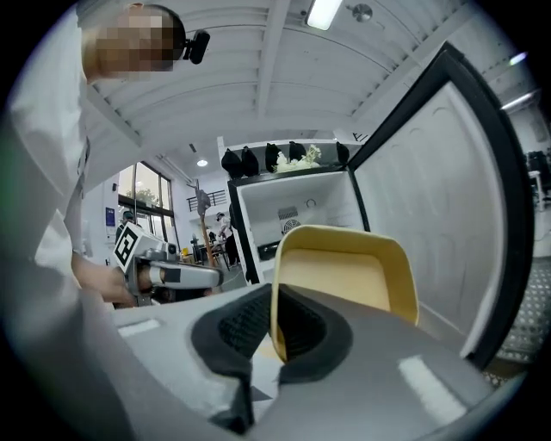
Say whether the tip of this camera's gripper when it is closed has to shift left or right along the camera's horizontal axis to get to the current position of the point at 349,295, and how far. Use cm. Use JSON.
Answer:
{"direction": "right", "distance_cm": 9.6}

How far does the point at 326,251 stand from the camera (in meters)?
0.146

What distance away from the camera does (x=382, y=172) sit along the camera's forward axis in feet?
0.814

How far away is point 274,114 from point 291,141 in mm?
1185

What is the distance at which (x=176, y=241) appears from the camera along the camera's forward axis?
4747mm

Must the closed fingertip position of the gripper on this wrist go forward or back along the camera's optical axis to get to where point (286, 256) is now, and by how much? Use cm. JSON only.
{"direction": "forward", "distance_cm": 3.1}

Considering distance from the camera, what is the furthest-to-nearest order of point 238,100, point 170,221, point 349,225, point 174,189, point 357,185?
point 174,189 > point 170,221 > point 238,100 > point 349,225 > point 357,185

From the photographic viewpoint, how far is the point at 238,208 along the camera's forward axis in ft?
1.079

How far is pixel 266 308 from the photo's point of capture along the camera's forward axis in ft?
0.308

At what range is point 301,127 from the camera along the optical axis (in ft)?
6.314

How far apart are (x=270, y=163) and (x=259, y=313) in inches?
43.50

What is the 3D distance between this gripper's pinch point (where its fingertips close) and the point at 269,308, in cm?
2.4

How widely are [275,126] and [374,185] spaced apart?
6.964 feet

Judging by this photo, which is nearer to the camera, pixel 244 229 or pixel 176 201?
pixel 244 229

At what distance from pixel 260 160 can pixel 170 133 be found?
160.5 cm

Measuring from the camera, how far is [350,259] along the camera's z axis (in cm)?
14.7

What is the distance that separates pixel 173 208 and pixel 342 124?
6.887 meters

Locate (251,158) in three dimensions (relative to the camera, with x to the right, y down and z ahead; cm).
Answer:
(-20.0, -49.8, 100.5)

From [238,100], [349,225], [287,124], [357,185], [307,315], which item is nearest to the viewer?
[307,315]

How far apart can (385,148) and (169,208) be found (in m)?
6.788

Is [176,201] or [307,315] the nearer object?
[307,315]

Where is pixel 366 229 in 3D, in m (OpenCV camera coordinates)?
(0.294, 0.033, 0.374)

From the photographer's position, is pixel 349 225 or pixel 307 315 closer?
pixel 307 315

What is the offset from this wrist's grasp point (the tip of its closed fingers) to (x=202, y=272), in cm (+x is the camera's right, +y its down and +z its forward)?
(-9.1, 1.8, 4.6)

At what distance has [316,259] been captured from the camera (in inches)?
5.61

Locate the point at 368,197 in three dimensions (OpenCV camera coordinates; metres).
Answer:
(0.268, -0.063, 0.330)

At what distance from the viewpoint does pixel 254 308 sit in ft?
0.262
